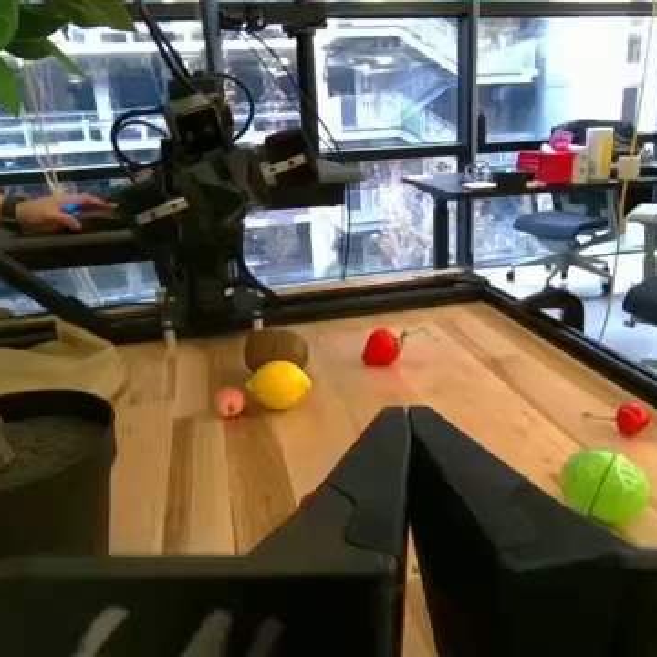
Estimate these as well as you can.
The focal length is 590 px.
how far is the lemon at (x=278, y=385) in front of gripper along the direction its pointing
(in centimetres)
I'd say 37.0 centimetres.
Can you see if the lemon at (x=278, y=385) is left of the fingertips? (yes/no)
Yes
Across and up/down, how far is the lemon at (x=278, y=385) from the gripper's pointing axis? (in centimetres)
The gripper should go 8.0 centimetres left and 17.1 centimetres down.
